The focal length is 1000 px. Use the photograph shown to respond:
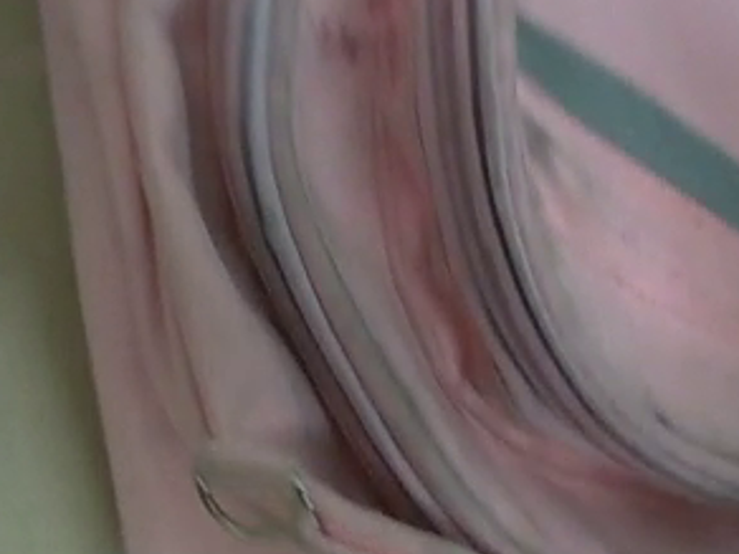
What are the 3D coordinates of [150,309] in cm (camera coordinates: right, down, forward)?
(-2.9, 0.5, 13.8)

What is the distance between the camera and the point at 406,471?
0.128 metres

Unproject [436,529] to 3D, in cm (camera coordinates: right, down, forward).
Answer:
(0.9, 3.3, 12.9)

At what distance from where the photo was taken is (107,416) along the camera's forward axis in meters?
0.157

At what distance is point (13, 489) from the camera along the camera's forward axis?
0.164m

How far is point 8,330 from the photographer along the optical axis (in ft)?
0.547

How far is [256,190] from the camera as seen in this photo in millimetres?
124

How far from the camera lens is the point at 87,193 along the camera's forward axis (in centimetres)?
15.0

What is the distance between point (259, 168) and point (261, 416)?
0.031 metres

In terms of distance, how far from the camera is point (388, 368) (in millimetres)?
127

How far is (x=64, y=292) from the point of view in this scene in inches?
6.85

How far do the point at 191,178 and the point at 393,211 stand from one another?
0.083 ft

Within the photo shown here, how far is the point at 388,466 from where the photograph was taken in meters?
0.129

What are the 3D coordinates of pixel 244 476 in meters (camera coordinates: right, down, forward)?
(-0.015, 0.025, 0.125)
